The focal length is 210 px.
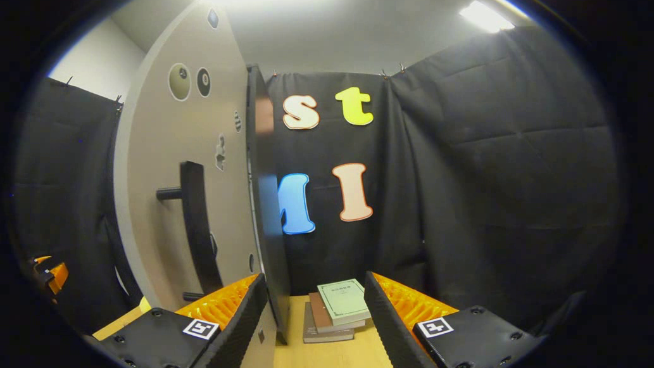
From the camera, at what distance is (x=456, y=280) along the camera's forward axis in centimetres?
65.7

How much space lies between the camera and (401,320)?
7.4 centimetres

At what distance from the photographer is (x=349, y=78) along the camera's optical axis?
1.082 m

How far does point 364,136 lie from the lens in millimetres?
1040

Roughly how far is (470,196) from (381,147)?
551 mm

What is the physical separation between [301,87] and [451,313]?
1.165 metres

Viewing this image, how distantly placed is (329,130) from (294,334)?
995mm

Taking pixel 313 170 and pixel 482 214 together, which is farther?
pixel 313 170

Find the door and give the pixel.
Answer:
(187, 201)

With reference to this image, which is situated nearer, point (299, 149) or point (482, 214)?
point (482, 214)

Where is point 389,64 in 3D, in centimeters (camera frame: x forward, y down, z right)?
(116.2, -96.8, 45.9)

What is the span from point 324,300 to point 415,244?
0.597 meters

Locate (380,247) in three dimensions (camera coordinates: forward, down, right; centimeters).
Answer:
(97.9, 37.3, 28.4)

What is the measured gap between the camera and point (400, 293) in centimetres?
10.2

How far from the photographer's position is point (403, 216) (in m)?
0.976

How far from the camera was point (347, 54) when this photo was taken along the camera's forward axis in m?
1.127

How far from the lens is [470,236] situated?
2.116 feet
